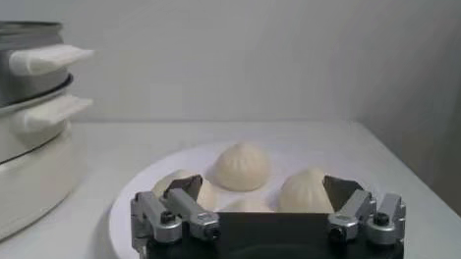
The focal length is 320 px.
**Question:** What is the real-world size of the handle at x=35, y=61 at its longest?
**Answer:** ~85 millimeters.

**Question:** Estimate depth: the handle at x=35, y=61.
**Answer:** ~302 millimeters.

